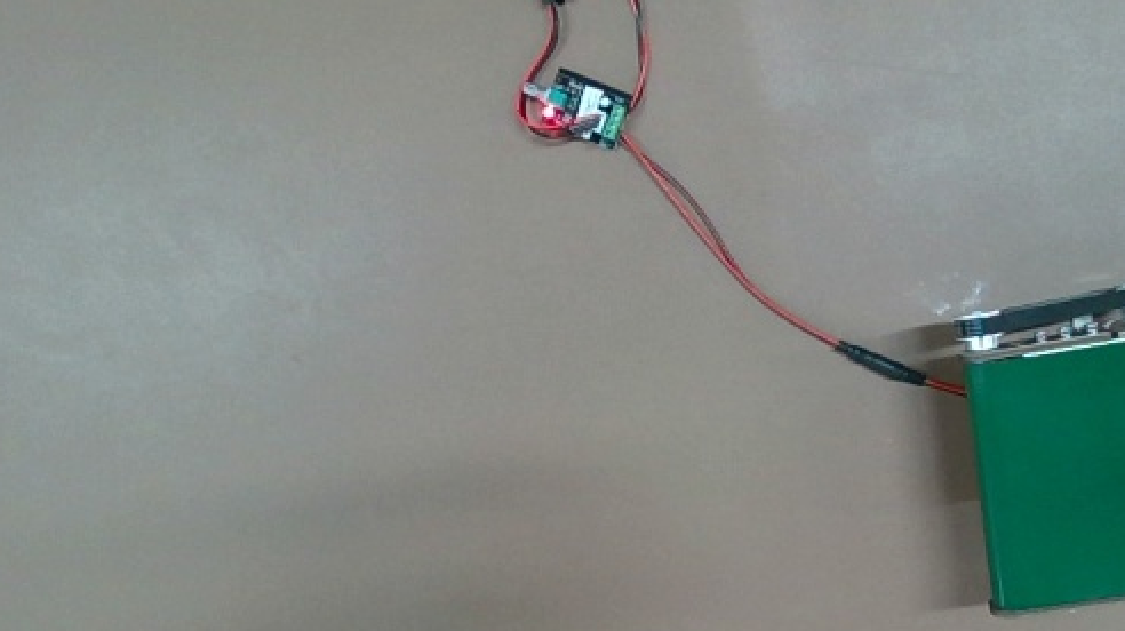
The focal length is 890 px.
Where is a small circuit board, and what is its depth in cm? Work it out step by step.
Position in the image: (595, 108)
Edge pixels: (550, 92), (623, 124)
Size in the image = sqrt((623 - 550)^2 + (124 - 92)^2) = 80 px
Actual size: about 4.9 cm
Distance from the camera = focal length * actual size / size in the image = 890 * 4.9 / 80 = 54.5 cm
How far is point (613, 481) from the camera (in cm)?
59.0
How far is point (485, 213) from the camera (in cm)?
56.7
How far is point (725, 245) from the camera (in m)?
0.563
